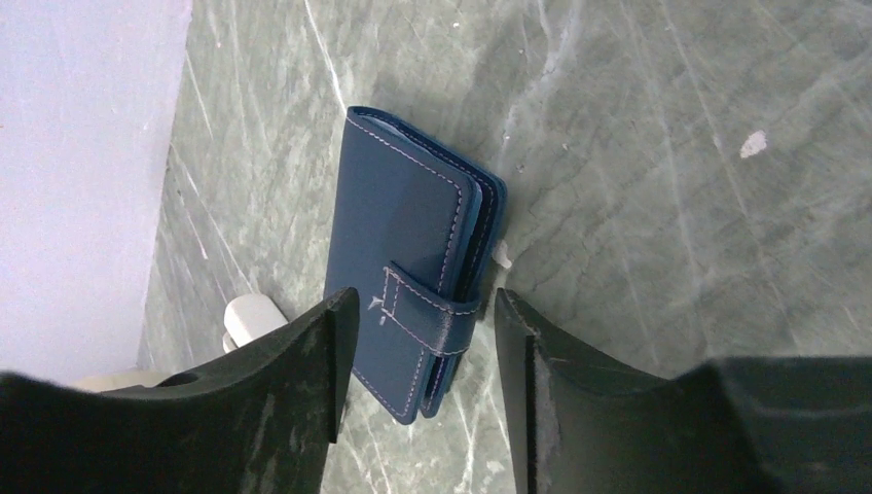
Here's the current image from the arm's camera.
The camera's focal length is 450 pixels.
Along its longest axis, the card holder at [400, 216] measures 0.109 metres.
